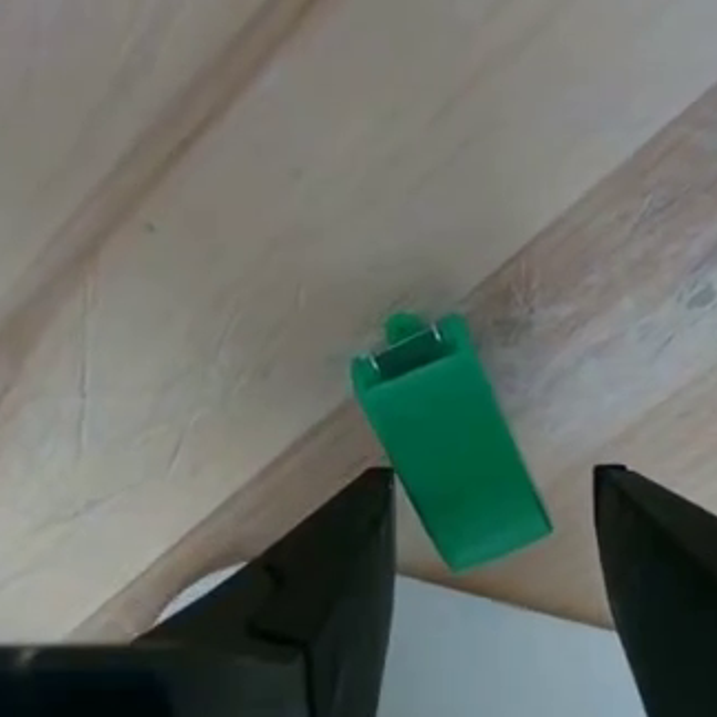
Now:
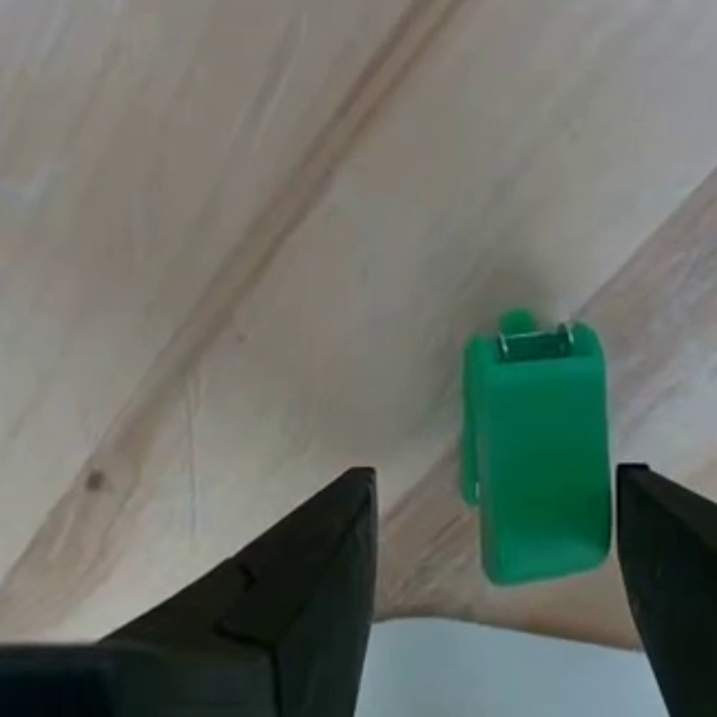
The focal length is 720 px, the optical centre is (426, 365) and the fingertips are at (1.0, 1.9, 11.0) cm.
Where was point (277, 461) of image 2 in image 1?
[181, 370]
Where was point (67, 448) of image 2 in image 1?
out of view
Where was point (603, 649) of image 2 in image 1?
[520, 611]
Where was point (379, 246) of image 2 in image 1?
[311, 150]
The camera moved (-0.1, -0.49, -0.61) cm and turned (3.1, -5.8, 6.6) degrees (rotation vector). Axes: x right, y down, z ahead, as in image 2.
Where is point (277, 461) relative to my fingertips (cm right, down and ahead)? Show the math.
In image 1: (181, 370)
Lens distortion: small
Without the rotation = (181, 370) rotated by (-3.1, 5.8, -6.6) degrees = (264, 432)
Parallax in y = 432 - 461 = -29 px
Pixels from centre = 432 - 365 = 67 px
Depth = (focal length * move down - pixels from centre * move ahead) / parallax = (720 * (-0.49) - 67 * (-0.61)) / (-29) = (-352.8 - (-40.87)) / (-29) = -311.93 / (-29) = 10.8 cm
Right of the camera = (x - centre x) * depth / focal length = (277 - 426) * 10.8 / 720 = -2.2 cm
Down from the camera = (y - centre y) * depth / focal length = (461 - 365) * 10.8 / 720 = 1.4 cm
From the fingertips = (right, down, depth) - fingertips = (-2.2, 1.4, 10.8) - (1.0, 1.9, 11.0) = (-3.2, -0.5, -0.2) cm
Between the fingers? maybe
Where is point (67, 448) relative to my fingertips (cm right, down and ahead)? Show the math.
In image 1: out of view, so can't triangulate
Depth: about 10.6 cm
Right of the camera = (x - centre x) * depth / focal length = (67 - 426) * 10.6 / 720 = -5.3 cm
Down from the camera = (y - centre y) * depth / focal length = (448 - 365) * 10.6 / 720 = 1.2 cm
From the fingertips = (right, down, depth) - fingertips = (-5.3, 1.2, 10.6) - (1.0, 1.9, 11.0) = (-6.3, -0.7, -0.4) cm
Between the fingers? no
